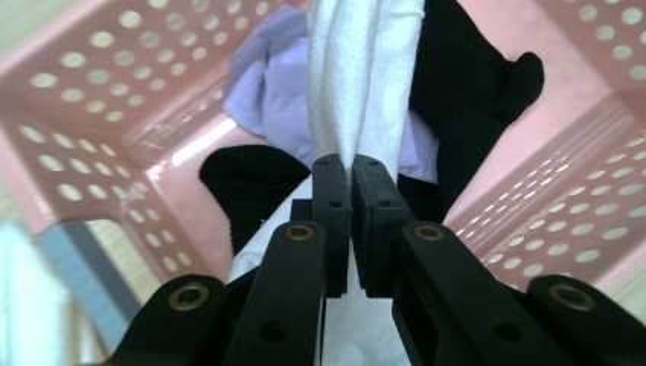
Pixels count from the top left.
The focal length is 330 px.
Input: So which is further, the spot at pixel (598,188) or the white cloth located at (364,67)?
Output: the spot at pixel (598,188)
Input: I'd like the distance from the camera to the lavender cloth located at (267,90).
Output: 7.6 inches
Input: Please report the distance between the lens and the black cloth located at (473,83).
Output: 7.8 inches
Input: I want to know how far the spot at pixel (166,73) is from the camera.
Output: 7.3 inches
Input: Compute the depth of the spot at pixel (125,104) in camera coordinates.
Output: 7.3 inches
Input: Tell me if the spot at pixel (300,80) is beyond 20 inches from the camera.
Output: no
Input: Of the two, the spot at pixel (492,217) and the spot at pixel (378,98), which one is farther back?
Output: the spot at pixel (492,217)
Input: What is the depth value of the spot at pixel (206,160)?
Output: 7.5 inches
